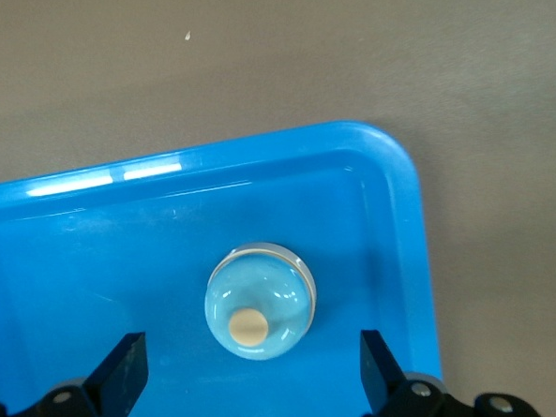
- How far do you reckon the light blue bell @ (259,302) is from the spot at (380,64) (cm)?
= 14.1
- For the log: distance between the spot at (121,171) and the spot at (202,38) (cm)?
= 8.9
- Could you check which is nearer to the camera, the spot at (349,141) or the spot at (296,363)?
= spot at (349,141)
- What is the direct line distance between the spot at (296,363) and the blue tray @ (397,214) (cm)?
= 11.8
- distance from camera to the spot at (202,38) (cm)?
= 20.5
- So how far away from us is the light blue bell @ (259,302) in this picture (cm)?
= 18.5
